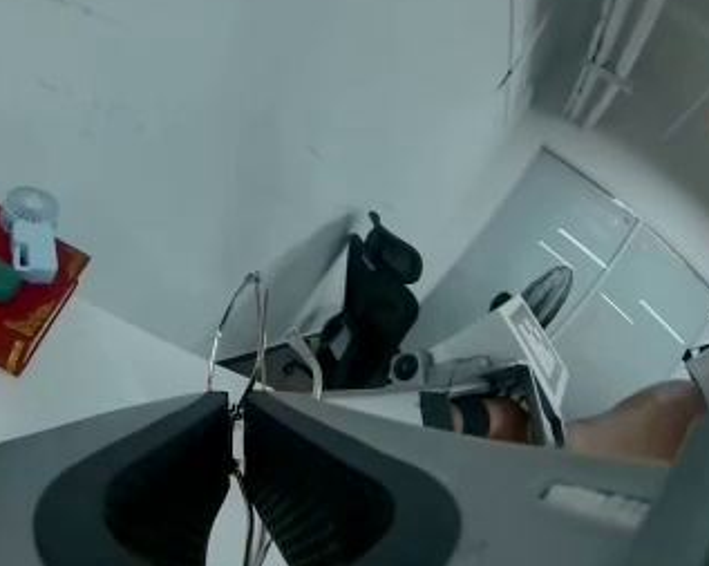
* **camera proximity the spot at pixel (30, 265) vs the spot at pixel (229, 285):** the spot at pixel (30, 265)
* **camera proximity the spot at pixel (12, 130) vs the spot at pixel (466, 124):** the spot at pixel (12, 130)
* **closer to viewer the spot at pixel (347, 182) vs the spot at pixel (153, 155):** the spot at pixel (153, 155)
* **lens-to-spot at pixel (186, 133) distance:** 55.0 cm
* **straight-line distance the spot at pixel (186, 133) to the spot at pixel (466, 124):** 179.7 cm
